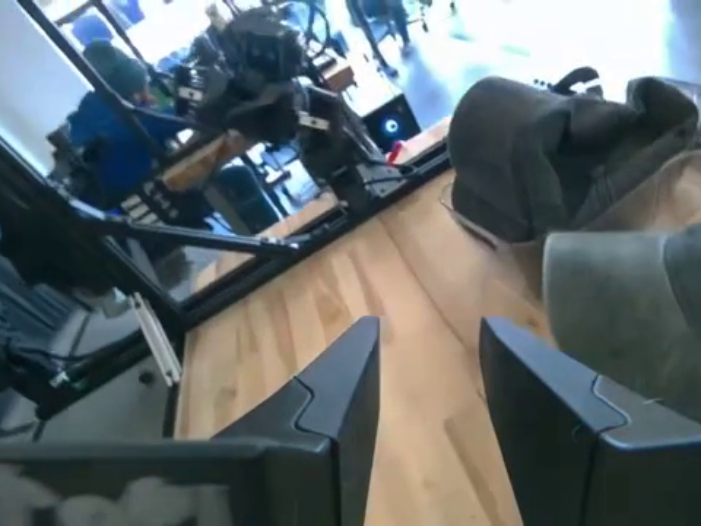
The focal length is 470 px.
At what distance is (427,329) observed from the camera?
53.9cm

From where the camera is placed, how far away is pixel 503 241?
1.375ft

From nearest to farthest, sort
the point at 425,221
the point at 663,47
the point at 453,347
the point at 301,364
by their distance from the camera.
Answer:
the point at 453,347
the point at 301,364
the point at 425,221
the point at 663,47

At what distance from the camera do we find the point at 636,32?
2566mm

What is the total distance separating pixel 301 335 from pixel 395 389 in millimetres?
193

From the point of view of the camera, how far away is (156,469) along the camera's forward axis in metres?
0.04

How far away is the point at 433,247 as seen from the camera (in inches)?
25.44

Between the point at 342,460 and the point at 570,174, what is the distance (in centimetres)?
45.0

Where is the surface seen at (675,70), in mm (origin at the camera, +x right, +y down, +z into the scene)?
(1545, -915, 2112)

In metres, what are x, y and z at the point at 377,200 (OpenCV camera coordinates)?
(0.046, -0.102, 0.785)

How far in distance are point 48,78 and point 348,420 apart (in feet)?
12.70

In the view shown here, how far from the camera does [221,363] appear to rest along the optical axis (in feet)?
2.31

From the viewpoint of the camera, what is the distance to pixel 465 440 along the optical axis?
416mm

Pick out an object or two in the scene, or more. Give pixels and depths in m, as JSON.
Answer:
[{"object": "dark hat", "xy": [557, 132], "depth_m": 0.443}]

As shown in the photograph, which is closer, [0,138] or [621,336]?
[621,336]

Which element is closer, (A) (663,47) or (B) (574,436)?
(B) (574,436)

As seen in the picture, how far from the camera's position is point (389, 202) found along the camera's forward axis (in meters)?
0.79
